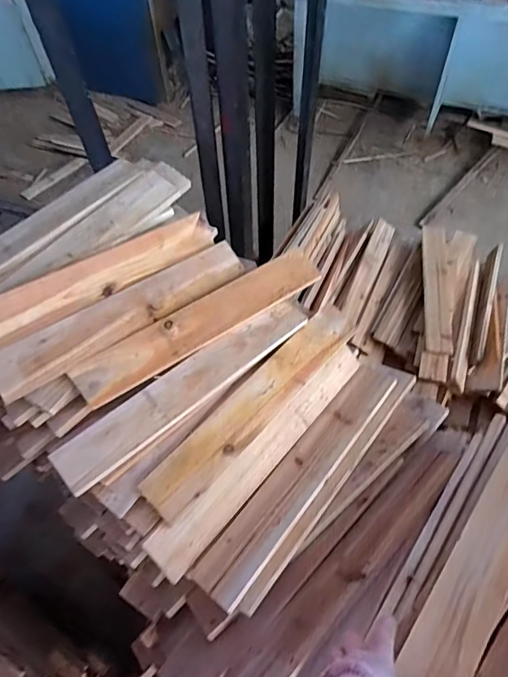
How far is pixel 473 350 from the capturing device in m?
1.281

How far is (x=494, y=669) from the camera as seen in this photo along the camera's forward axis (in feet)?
1.653

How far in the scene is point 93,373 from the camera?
2.451 feet

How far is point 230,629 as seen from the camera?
2.125ft

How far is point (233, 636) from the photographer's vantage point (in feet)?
2.104

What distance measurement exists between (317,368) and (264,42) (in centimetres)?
88.7

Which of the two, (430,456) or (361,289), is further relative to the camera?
(361,289)

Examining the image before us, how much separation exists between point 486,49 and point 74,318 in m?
2.364

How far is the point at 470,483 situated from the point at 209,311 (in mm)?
512

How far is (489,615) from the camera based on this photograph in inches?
20.75

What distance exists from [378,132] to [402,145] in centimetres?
16.0

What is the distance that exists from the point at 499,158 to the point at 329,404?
82.96 inches

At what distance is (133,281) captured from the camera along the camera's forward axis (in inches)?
32.44

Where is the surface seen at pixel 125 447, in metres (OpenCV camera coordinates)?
(-0.202, 0.171, 0.700)

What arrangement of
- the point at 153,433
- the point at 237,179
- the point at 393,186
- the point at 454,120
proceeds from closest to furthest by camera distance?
1. the point at 153,433
2. the point at 237,179
3. the point at 393,186
4. the point at 454,120

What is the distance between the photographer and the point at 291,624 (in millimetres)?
637

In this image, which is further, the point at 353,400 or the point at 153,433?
the point at 353,400

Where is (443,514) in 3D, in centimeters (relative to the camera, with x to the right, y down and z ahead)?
(27.6, 25.8, 65.2)

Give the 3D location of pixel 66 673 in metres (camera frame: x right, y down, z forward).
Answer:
(-0.355, 0.635, 0.842)

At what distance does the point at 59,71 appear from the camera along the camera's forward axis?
0.727 meters

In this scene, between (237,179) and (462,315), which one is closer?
(237,179)

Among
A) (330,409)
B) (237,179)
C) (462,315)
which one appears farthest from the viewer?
(462,315)

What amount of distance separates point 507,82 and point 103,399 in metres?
2.510
